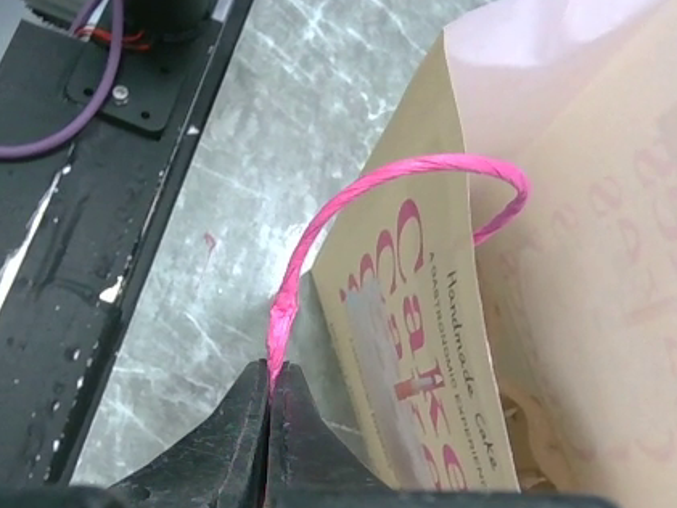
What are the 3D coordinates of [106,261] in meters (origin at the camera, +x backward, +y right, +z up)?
(-0.396, -0.148, -0.005)

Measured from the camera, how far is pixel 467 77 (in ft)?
0.757

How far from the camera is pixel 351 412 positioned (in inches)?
16.49

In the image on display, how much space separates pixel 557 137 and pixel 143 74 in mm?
289

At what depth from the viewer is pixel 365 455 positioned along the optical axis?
0.411 meters

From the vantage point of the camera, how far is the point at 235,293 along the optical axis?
0.421 meters

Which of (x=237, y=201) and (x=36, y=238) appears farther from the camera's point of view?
(x=237, y=201)

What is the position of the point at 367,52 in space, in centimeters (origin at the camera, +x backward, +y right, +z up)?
(-53.6, 2.3, 16.5)

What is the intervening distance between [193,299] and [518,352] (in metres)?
0.205

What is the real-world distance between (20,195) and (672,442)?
0.382 metres

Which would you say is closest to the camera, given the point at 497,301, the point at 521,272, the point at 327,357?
the point at 521,272

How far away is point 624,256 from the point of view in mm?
287

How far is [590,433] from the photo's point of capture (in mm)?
326

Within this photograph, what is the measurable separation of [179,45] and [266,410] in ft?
1.341

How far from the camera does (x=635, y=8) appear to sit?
0.236 m

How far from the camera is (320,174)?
47.8 cm

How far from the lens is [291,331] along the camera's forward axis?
0.426 m

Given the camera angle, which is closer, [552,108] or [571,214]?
[552,108]

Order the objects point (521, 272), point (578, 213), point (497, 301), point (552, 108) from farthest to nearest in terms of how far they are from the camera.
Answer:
point (497, 301), point (521, 272), point (578, 213), point (552, 108)

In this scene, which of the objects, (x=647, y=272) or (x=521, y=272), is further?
(x=521, y=272)

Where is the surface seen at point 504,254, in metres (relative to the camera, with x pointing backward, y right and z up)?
(-0.362, 0.092, -0.001)

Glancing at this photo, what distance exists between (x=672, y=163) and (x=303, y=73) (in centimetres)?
31.3

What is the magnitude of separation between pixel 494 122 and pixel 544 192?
60 mm
